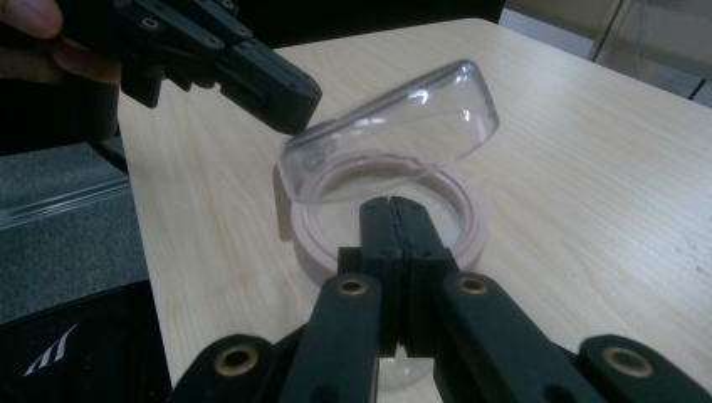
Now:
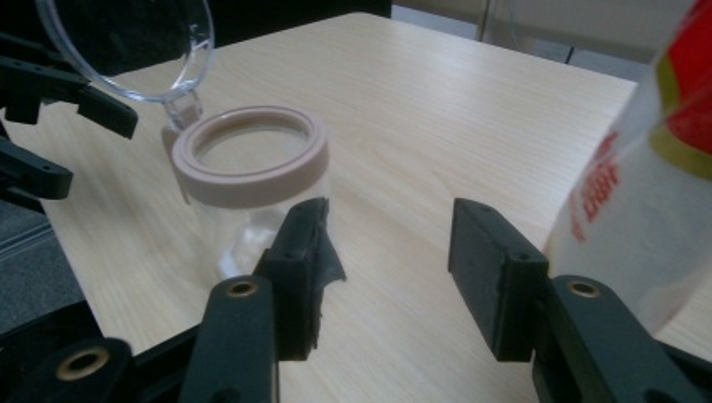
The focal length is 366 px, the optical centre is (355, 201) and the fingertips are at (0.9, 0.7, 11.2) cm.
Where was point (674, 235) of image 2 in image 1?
out of view
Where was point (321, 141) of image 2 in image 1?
[482, 233]
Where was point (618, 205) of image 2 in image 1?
out of view
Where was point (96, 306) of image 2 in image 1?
[168, 343]
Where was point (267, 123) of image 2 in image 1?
[403, 177]
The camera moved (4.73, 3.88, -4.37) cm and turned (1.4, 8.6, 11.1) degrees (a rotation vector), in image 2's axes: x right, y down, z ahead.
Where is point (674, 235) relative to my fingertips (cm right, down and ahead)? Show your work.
Same point in image 1: out of view, so can't triangulate
Depth: about 10.7 cm
Right of the camera = (x - centre x) * depth / focal length = (674 - 355) * 10.7 / 366 = 9.3 cm
Down from the camera = (y - centre y) * depth / focal length = (235 - 201) * 10.7 / 366 = 1.0 cm
From the fingertips = (right, down, depth) - fingertips = (9.3, 1.0, 10.7) - (0.9, 0.7, 11.2) = (8.4, 0.3, -0.5) cm
Between the fingers? no
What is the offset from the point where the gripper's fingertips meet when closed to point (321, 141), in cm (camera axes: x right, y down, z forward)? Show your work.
Same point in image 1: (482, 233)
Lens distortion: small
With the camera's turn undone = (482, 233) rotated by (-1.4, -8.6, -11.1) degrees = (428, 222)
Shift in x = 428 - 321 = 107 px
Pixels from centre = 428 - 355 = 73 px
Depth = (focal length * move right - pixels from centre * move ahead) / shift = (366 * 4.73 - 73 * (-4.37)) / 107 = (1731.18 - (-319.01)) / 107 = 2050.19 / 107 = 19.2 cm
Right of the camera = (x - centre x) * depth / focal length = (321 - 355) * 19.2 / 366 = -1.8 cm
Down from the camera = (y - centre y) * depth / focal length = (141 - 201) * 19.2 / 366 = -3.1 cm
From the fingertips = (right, down, depth) - fingertips = (-1.8, -3.1, 19.2) - (0.9, 0.7, 11.2) = (-2.7, -3.8, 8.0) cm
Between the fingers? no
